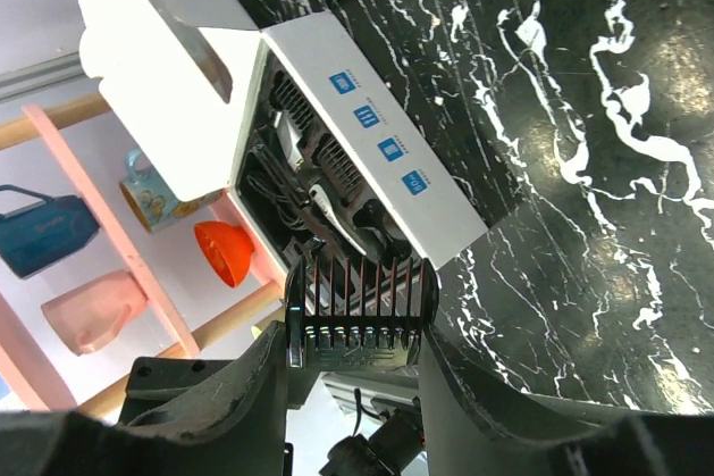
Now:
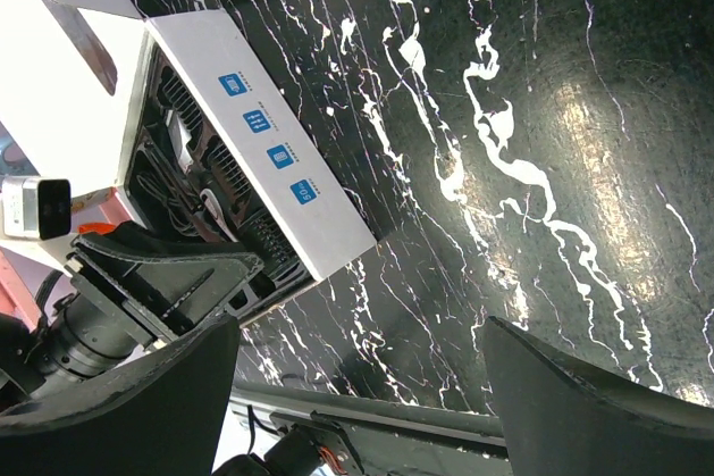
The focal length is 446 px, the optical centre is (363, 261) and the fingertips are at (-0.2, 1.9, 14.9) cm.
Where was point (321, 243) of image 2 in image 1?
[431, 232]
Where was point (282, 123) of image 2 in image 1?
[390, 116]
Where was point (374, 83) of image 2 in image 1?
[487, 68]
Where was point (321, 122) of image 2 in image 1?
[429, 112]
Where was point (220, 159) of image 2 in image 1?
[331, 155]
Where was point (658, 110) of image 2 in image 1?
out of view
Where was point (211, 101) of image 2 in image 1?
[323, 100]
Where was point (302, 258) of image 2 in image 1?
[416, 248]
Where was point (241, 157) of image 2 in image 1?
[353, 152]
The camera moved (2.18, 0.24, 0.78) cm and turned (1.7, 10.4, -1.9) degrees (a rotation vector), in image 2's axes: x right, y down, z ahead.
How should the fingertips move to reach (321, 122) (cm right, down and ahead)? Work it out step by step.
Match in image 1: (429, 112)
Lens distortion: small
With the camera's turn undone = (429, 112) rotated by (-1.7, -10.4, 1.9) degrees = (352, 129)
Parallax in x = 352 - 321 = 31 px
Pixels from centre = 352 - 363 = -11 px
Depth = (focal length * move right - pixels from centre * move ahead) / parallax = (446 * 2.18 - (-11) * 0.78) / 31 = (972.28 - (-8.58)) / 31 = 980.86 / 31 = 31.6 cm
Right of the camera = (x - centre x) * depth / focal length = (321 - 363) * 31.6 / 446 = -3.0 cm
Down from the camera = (y - centre y) * depth / focal length = (122 - 261) * 31.6 / 446 = -9.8 cm
From the fingertips = (right, down, depth) - fingertips = (-3.0, -9.8, 31.6) - (-0.2, 1.9, 14.9) = (-2.8, -11.7, 16.7) cm
If I closed now, would that point be between the fingertips? no
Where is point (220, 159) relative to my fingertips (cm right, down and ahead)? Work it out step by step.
Match in image 1: (331, 155)
Lens distortion: small
With the camera's turn undone = (331, 155) rotated by (-1.7, -10.4, 1.9) degrees = (252, 164)
Parallax in x = 252 - 220 = 32 px
Pixels from centre = 252 - 363 = -111 px
Depth = (focal length * move right - pixels from centre * move ahead) / parallax = (446 * 2.18 - (-111) * 0.78) / 32 = (972.28 - (-86.58)) / 32 = 1058.86 / 32 = 33.1 cm
Right of the camera = (x - centre x) * depth / focal length = (220 - 363) * 33.1 / 446 = -10.6 cm
Down from the camera = (y - centre y) * depth / focal length = (159 - 261) * 33.1 / 446 = -7.6 cm
From the fingertips = (right, down, depth) - fingertips = (-10.6, -7.6, 33.1) - (-0.2, 1.9, 14.9) = (-10.4, -9.5, 18.2) cm
If I closed now, would that point be between the fingertips? no
